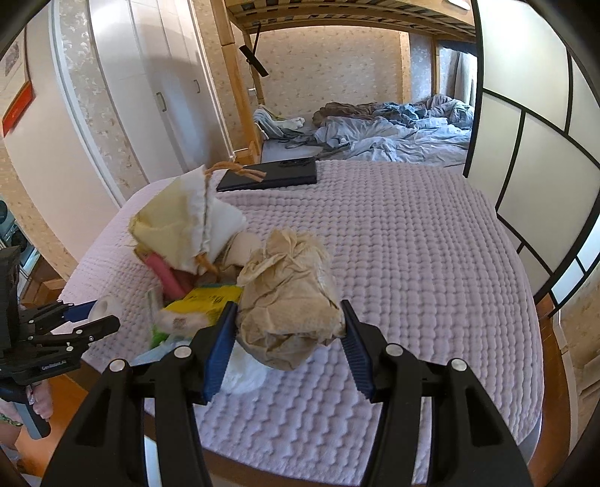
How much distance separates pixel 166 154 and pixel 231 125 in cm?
152.3

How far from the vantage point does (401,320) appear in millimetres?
181

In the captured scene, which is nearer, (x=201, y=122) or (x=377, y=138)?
(x=377, y=138)

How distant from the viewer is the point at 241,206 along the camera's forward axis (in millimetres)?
329

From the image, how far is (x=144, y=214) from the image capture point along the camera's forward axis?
0.215 m

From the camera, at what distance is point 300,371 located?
168mm

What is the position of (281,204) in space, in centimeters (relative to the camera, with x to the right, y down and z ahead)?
(-1.0, -6.5, 31.4)

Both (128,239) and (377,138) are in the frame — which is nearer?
(128,239)

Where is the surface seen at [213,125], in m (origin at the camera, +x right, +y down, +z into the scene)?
(-0.766, -1.297, 2.032)

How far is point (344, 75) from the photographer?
1.951 m

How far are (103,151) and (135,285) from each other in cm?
70.7

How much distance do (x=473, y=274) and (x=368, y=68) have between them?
276.7 cm

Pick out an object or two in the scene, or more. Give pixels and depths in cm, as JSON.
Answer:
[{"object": "crumpled brown paper wad", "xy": [288, 296], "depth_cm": 10.0}]

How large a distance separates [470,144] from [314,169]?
101.9 centimetres

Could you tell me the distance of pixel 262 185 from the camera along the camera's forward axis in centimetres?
34.8

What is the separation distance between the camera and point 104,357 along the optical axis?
192 mm

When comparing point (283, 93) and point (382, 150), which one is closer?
point (382, 150)

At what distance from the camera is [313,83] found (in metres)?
2.026
